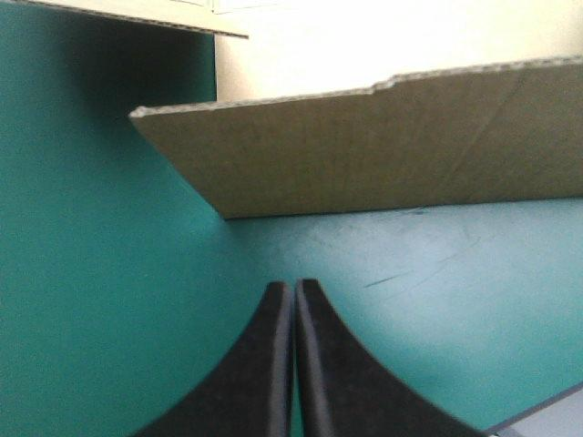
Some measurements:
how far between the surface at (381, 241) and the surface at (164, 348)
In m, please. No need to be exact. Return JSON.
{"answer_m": 0.10}
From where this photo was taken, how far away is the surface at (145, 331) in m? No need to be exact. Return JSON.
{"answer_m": 0.19}
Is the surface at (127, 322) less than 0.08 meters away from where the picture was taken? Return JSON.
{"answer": false}
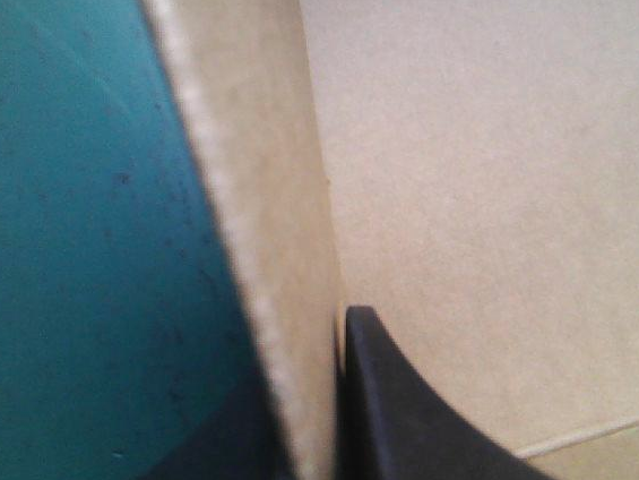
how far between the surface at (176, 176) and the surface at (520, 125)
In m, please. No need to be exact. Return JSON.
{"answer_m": 0.12}
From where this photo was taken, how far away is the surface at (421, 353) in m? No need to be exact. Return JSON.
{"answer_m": 0.19}
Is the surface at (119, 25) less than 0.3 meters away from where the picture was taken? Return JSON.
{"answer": true}
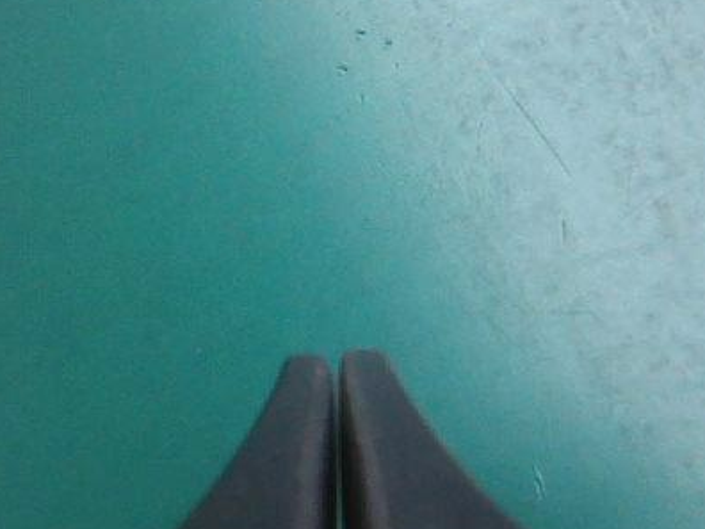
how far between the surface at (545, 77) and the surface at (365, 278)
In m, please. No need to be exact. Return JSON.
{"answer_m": 0.08}
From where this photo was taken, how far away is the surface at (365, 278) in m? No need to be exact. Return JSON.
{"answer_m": 0.27}
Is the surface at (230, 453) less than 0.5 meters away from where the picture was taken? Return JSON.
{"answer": true}
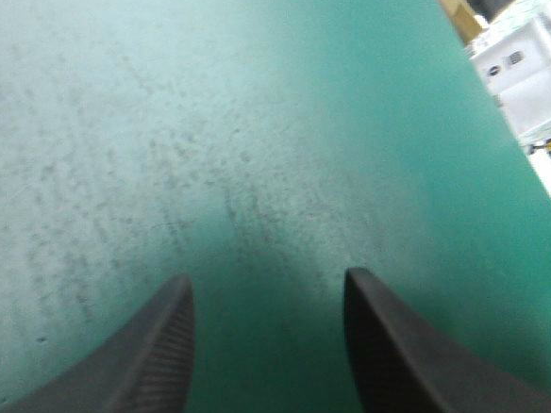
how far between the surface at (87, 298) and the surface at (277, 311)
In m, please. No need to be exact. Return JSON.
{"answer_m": 0.12}
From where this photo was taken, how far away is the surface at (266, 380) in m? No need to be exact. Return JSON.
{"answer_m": 0.29}
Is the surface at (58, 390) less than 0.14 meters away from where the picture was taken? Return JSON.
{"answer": true}
